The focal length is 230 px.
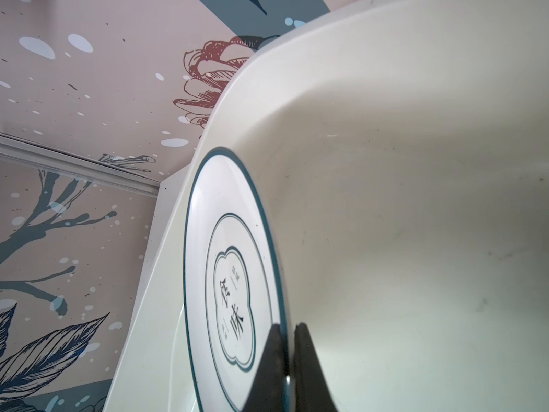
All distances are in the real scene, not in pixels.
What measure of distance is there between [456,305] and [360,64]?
5.26 inches

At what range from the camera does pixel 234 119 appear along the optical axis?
0.22 metres

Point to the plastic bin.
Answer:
(424,178)

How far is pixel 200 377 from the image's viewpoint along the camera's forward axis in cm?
20.0

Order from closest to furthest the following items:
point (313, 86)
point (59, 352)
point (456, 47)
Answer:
point (456, 47) < point (313, 86) < point (59, 352)

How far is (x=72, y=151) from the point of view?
557 mm

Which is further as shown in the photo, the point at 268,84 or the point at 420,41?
the point at 268,84

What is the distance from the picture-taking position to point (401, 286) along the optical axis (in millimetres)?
141

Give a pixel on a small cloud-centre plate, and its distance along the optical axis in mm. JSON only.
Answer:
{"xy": [234, 285], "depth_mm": 167}

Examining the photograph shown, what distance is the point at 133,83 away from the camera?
13.02 inches

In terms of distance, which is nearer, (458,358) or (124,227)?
(458,358)

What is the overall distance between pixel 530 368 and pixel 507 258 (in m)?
0.04

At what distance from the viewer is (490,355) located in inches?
4.14

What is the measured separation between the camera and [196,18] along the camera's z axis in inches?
9.17

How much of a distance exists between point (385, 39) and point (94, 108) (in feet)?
1.51

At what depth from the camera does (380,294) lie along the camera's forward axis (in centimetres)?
14.9

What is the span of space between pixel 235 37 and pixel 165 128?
243mm

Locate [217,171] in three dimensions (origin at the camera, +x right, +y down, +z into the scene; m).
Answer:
(-0.040, -0.024, 0.171)

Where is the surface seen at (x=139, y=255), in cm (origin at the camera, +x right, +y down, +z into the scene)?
(-36.8, 12.8, 66.6)
